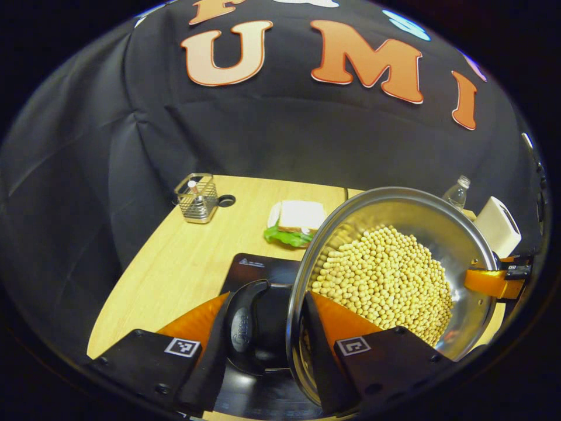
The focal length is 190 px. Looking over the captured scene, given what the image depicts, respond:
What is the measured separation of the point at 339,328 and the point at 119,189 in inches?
27.47

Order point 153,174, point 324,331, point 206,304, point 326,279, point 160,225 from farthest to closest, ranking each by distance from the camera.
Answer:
point 153,174, point 160,225, point 326,279, point 206,304, point 324,331

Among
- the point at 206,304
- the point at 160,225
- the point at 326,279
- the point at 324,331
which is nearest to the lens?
the point at 324,331

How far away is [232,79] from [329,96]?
0.937 ft

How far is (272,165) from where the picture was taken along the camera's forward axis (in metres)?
0.622

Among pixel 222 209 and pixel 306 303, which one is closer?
pixel 306 303

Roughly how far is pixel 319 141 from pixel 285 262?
426 mm

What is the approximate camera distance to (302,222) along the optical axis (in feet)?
1.245

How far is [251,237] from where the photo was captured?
0.390 meters

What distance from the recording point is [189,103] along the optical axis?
48.7 centimetres

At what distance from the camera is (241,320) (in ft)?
0.307

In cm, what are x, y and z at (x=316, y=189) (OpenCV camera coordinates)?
(11.4, -7.6, 57.8)

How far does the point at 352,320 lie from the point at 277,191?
0.491m

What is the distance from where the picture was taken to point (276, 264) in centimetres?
28.6

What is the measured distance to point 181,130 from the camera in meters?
0.561

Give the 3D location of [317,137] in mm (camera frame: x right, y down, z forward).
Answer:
(116, -250, 522)

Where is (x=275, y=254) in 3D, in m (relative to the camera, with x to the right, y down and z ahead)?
(-0.009, 0.096, 0.355)

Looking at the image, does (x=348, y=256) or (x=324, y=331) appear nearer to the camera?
(x=324, y=331)

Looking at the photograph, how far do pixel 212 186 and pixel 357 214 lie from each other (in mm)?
351

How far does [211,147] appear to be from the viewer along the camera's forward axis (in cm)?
61.5

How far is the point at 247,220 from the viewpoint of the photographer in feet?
1.429

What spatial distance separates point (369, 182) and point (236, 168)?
476 mm

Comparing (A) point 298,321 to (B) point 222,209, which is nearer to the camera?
(A) point 298,321
